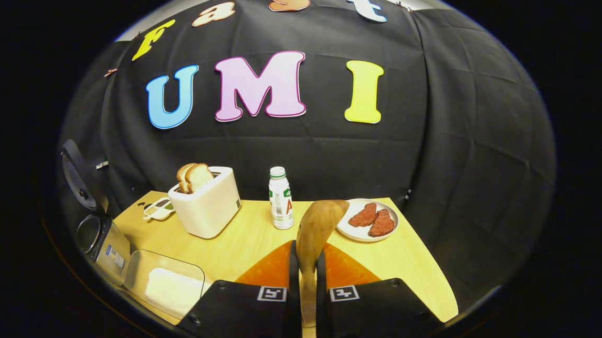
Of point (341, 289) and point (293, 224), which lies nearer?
point (341, 289)

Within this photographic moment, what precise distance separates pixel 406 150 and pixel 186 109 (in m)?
1.036

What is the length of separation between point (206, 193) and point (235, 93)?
0.448m

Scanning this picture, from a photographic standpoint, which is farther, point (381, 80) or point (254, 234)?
point (381, 80)

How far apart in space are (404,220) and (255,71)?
0.824m

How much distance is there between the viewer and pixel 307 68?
54.8 centimetres

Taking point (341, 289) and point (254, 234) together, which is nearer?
point (341, 289)

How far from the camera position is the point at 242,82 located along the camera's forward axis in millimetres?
551

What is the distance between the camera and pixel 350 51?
52.5 centimetres

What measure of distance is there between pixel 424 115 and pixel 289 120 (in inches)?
26.90

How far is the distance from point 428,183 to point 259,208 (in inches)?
32.55

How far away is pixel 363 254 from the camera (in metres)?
0.355

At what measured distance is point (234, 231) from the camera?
457mm

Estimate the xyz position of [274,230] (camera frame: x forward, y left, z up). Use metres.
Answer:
(0.474, 0.082, -0.211)

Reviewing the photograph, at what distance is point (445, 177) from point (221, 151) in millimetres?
1055

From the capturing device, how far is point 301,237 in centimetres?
11.2

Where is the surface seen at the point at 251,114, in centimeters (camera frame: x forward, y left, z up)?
(60.3, 19.5, 24.0)

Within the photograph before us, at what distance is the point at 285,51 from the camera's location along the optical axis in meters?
0.513

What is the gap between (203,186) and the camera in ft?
1.314

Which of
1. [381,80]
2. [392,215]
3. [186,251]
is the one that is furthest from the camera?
[381,80]

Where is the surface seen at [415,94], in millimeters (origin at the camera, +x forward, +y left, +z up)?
(603, -563, 421)

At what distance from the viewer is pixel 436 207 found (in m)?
0.639

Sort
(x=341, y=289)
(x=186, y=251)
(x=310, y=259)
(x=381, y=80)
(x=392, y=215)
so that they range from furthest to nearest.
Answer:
(x=381, y=80) → (x=392, y=215) → (x=186, y=251) → (x=310, y=259) → (x=341, y=289)
